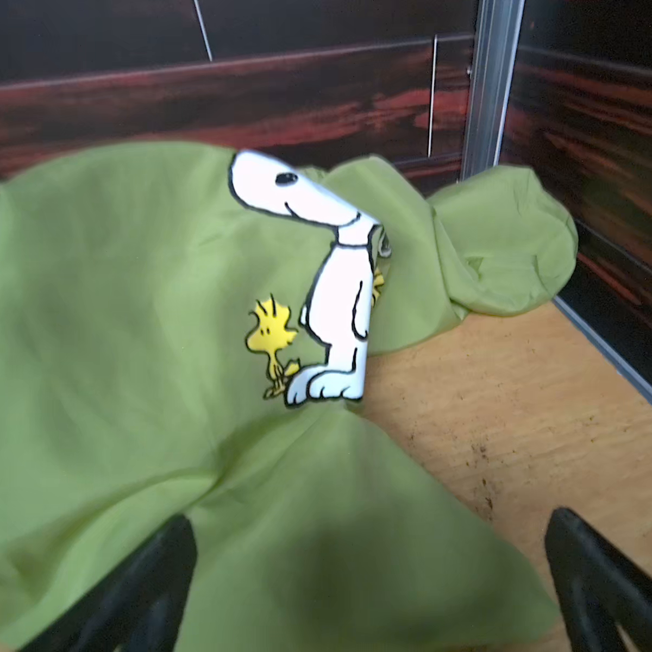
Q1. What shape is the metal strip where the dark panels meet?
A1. It's a long, straight, narrow strip running roughly vertically.

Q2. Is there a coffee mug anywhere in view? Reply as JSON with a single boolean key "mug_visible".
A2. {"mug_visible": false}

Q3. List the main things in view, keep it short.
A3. green printed fabric, wooden surface, dark reddish panels, metal corner strip, two dark gripper fingers

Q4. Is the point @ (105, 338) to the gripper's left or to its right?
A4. left

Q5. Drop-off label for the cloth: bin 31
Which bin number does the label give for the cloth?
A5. bin 31

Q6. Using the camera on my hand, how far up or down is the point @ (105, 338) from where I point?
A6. up: 0.7 centimetres

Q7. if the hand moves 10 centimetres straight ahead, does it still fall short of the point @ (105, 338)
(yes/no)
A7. no

